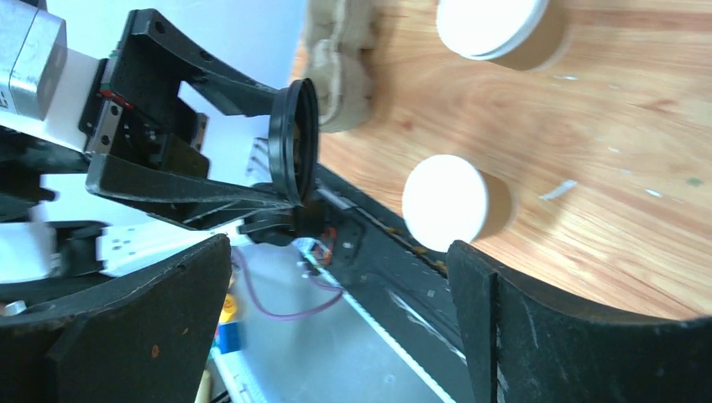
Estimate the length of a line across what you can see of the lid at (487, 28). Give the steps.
Real size ≈ 8.2 cm
Endpoints: (437, 28), (532, 28)
Size in the image = 532 − 437 = 95 px
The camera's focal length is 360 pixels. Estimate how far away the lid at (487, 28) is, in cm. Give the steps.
Depth = focal length × real size ÷ size in the image = 360 × 8.2 ÷ 95 = 31.1 cm
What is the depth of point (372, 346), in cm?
51.5
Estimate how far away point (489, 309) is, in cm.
10.0
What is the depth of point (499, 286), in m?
0.094
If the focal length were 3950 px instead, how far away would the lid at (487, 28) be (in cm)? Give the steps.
Depth = focal length × real size ÷ size in the image = 3950 × 8.2 ÷ 95 = 340.9 cm
